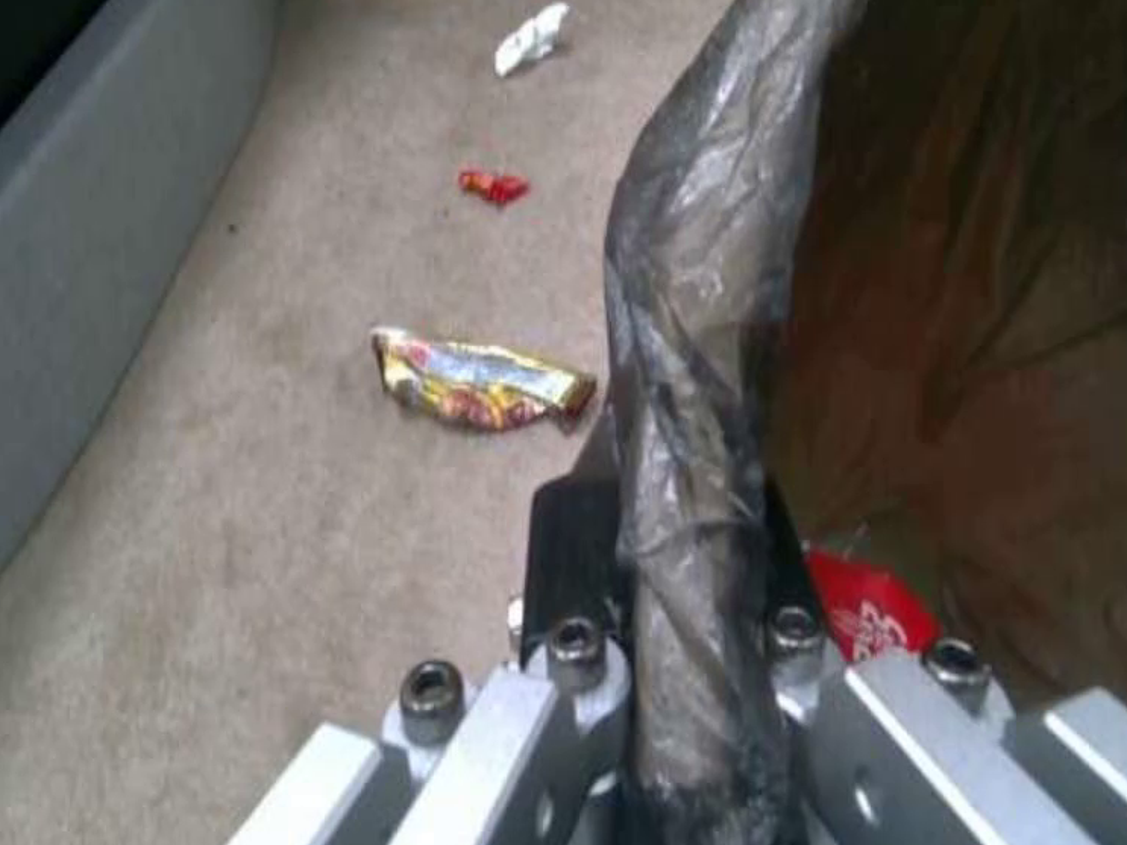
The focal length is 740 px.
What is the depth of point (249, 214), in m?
0.870
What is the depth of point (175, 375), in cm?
74.3
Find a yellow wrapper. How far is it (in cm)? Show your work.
Position in the image: (486, 387)
Edge pixels: (380, 368), (584, 404)
Size in the image = sqrt((584 - 380)**2 + (404 - 368)**2) = 207 px
Physical size ~ 19.1 cm
Depth = focal length * physical size / size in the image = 740 * 19.1 / 207 = 68.3 cm
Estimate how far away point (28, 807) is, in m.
0.531
